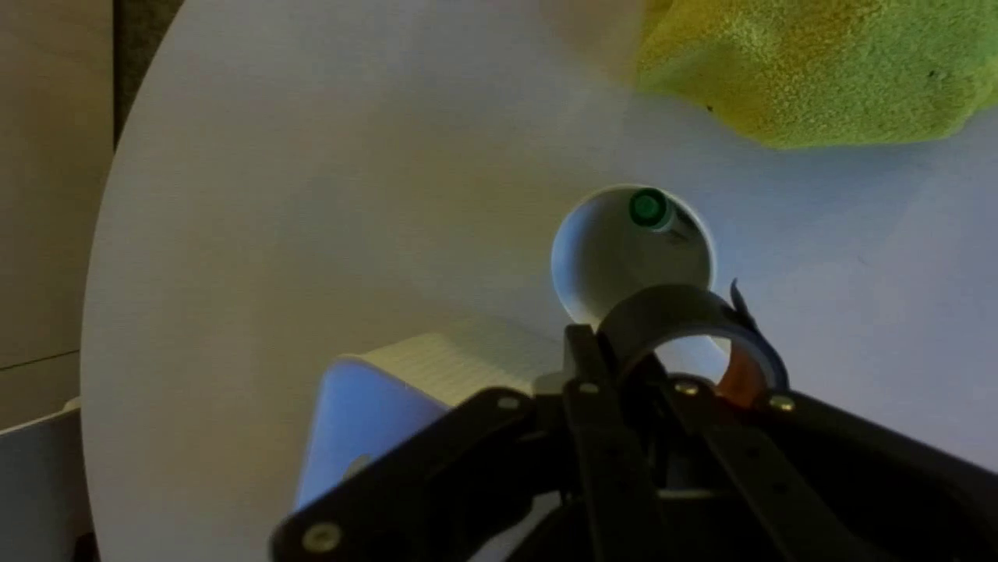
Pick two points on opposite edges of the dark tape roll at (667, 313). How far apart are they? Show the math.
Physical size: about 4.3 cm
Edge pixels: (597, 332), (762, 336)
Size in pixels = sqrt((762 - 597)^2 + (336 - 332)^2) = 165 px
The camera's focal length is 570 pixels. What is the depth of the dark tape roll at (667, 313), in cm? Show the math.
Depth = focal length * physical size / size in pixels = 570 * 4.3 / 165 = 14.9 cm
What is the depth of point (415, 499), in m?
0.092
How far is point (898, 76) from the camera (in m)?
0.265
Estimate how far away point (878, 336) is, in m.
0.335
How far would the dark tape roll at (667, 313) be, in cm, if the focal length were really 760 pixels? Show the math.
Depth = focal length * physical size / size in pixels = 760 * 4.3 / 165 = 19.8 cm
